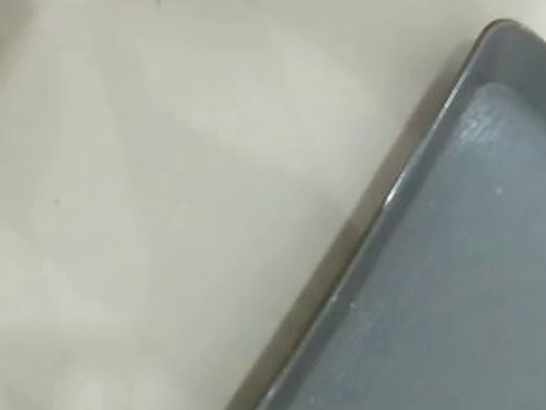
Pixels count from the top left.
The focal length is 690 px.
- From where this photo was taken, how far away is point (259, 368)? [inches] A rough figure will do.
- 10 in
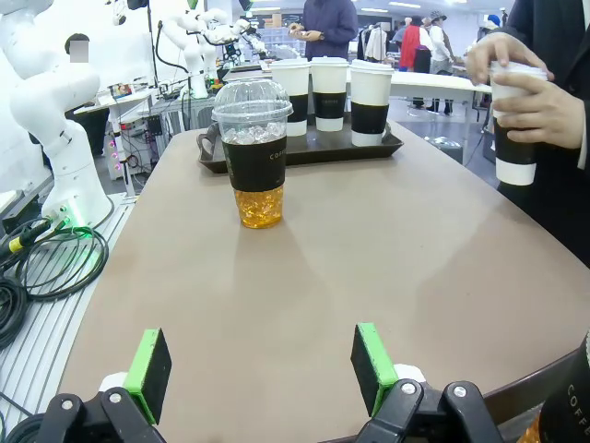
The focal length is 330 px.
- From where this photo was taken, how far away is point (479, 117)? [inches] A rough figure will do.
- 178 in
